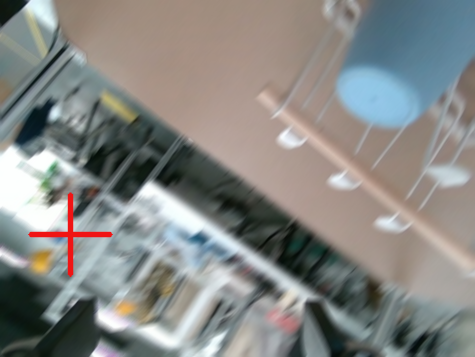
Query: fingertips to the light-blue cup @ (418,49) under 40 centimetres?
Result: Yes
